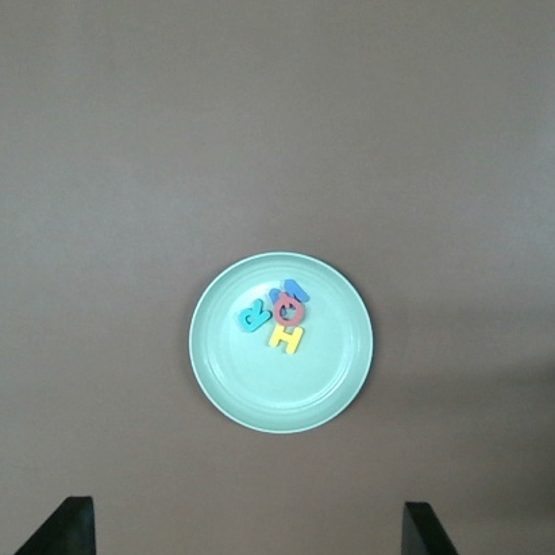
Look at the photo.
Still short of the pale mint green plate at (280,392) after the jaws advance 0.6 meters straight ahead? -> No
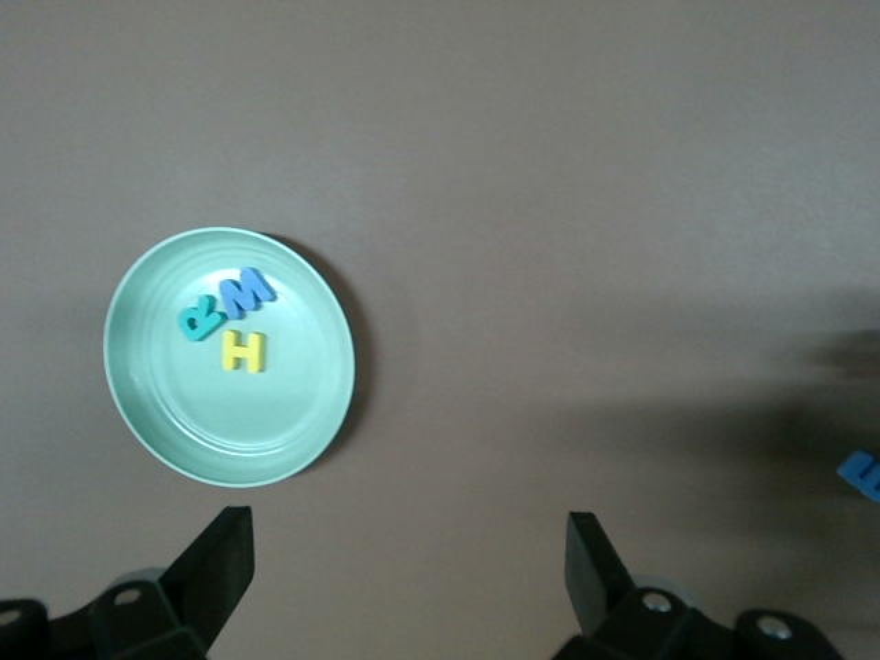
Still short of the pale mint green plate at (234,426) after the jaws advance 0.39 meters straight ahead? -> No
